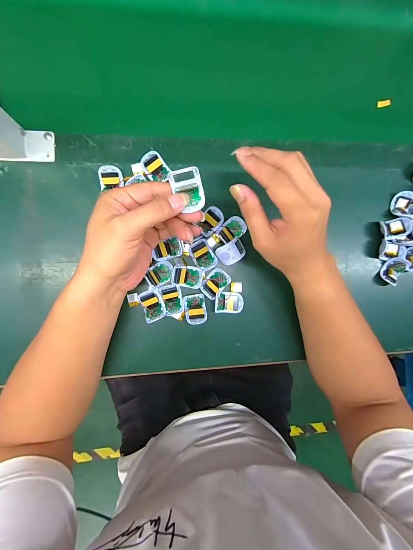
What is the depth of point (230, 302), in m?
0.345
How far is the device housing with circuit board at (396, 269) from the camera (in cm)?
38.5
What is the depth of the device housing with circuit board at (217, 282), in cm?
34.9
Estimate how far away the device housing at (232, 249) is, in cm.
34.7
